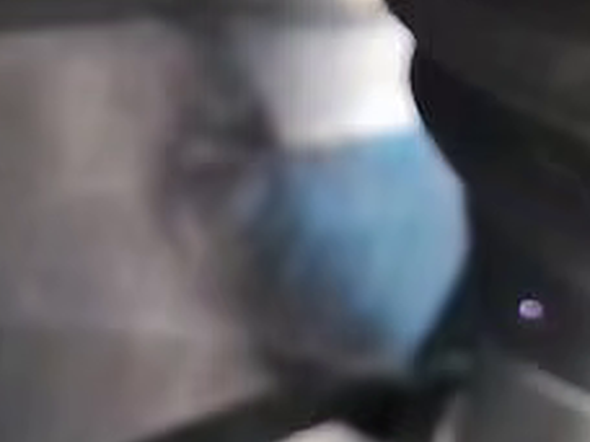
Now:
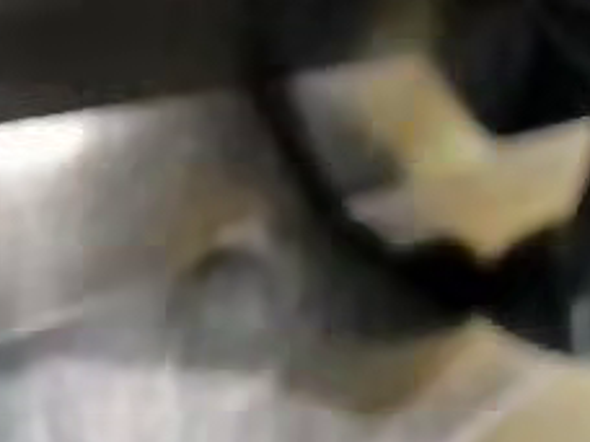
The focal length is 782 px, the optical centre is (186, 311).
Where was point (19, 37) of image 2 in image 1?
on the gripper
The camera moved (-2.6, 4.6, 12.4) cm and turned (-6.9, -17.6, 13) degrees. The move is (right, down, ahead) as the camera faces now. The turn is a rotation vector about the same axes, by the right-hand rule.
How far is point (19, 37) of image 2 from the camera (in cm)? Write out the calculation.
Same point in image 1: it moves with the camera, so can't triangulate
Depth ≈ 5.5 cm
